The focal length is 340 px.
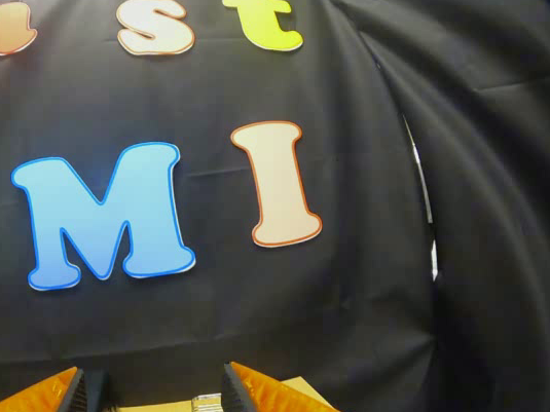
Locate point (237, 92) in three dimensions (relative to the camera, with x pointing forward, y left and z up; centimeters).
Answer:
(72.6, 6.7, 29.4)

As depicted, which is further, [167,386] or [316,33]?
[316,33]

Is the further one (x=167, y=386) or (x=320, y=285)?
(x=320, y=285)

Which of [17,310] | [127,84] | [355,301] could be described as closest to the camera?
[17,310]

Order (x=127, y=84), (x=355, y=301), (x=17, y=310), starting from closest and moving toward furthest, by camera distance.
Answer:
(x=17, y=310) < (x=127, y=84) < (x=355, y=301)

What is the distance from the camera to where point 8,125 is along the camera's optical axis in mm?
509

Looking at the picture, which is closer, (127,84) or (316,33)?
(127,84)

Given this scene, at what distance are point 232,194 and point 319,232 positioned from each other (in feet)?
0.734

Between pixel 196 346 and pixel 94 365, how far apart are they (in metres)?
0.227

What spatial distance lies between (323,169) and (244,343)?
48.1 cm

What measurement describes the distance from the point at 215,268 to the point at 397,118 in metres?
0.671

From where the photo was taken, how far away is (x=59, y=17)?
581 millimetres

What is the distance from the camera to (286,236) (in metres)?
0.720

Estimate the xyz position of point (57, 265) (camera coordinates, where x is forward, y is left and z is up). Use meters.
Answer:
(0.527, 0.415, -0.131)

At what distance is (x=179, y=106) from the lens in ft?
2.186

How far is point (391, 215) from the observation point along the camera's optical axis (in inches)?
32.46

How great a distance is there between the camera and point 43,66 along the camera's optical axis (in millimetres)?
553

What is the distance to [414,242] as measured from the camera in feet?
2.769

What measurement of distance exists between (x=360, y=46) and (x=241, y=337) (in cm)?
94.5

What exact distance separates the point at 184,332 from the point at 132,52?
721 mm

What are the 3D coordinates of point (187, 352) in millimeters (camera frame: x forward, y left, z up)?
(618, 164, -352)

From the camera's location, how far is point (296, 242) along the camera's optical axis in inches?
28.81

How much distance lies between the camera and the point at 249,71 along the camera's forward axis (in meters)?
0.748
